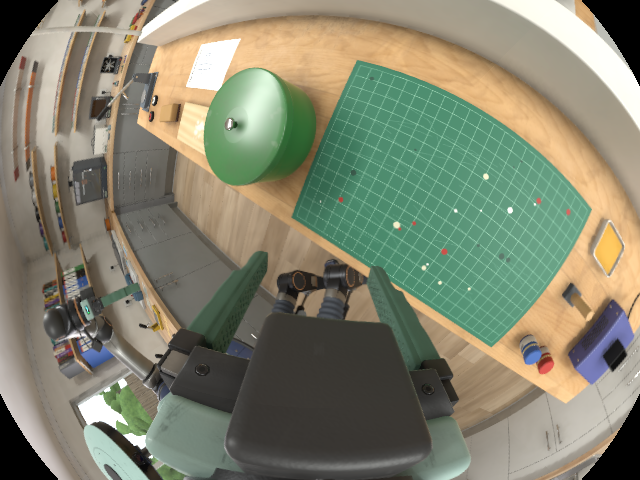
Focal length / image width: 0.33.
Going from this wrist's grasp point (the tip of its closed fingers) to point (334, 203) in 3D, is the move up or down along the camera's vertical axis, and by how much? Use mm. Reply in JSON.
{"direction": "up", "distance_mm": 81}

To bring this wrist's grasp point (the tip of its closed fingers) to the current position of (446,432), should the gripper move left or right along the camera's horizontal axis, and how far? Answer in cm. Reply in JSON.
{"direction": "right", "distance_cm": 3.4}

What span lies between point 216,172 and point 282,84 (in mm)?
187

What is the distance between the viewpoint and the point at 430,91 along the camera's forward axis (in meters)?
0.22

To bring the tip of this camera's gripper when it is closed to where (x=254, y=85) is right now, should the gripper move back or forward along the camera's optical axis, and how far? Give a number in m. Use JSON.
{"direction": "forward", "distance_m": 0.083}

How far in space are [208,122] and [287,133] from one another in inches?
7.26

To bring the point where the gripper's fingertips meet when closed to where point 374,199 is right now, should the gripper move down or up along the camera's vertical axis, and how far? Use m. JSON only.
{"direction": "up", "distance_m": 0.083}

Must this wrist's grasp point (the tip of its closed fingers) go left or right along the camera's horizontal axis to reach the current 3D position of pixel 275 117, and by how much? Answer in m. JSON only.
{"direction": "left", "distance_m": 0.059}

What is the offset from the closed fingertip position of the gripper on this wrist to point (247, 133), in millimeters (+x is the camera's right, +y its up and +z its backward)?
(-106, 180, -110)

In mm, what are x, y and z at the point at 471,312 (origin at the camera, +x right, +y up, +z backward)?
(247, -118, -274)

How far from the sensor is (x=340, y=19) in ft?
0.76

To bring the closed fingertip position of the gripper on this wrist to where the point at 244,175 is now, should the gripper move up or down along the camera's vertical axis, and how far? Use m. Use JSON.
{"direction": "up", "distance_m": 0.121}

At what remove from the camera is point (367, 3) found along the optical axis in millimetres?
166

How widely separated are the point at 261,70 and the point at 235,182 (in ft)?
0.60

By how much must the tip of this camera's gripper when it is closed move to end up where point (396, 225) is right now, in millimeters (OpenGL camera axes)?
(114, 44, -136)

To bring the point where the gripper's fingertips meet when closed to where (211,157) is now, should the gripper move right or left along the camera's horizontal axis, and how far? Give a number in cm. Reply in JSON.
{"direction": "left", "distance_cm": 19.3}

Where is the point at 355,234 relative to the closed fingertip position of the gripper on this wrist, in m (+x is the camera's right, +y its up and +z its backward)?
(0.058, 0.031, -0.170)

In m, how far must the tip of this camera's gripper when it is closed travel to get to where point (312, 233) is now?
0.21

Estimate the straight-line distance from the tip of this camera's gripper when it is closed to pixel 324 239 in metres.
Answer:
0.20

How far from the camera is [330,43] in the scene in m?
0.26
